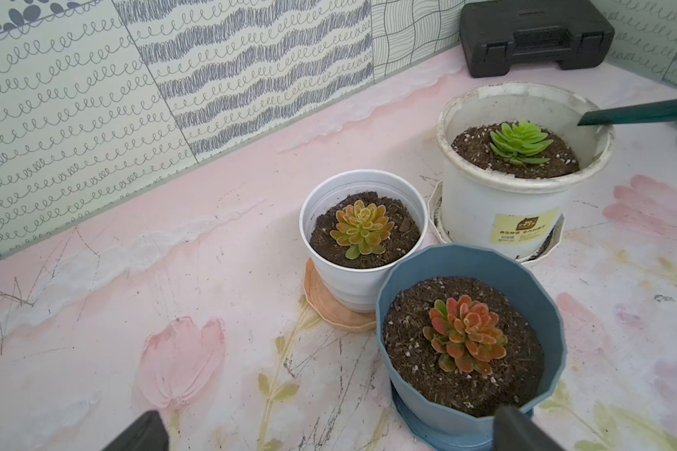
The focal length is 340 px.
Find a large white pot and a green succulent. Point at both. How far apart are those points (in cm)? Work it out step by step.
Large white pot: pixel (494, 205), depth ~ 35.2 cm
Green succulent: pixel (518, 141), depth ~ 36.9 cm
Gap across the image ~ 7.3 cm
Depth gap = 36.9 - 35.2 = 1.7 cm
Straight-line distance = sqrt(gap across the image**2 + depth gap**2) = sqrt(7.3**2 + 1.7**2) = 7.5 cm
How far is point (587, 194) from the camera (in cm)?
47.3
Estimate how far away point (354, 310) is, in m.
0.394
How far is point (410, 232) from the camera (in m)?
0.359
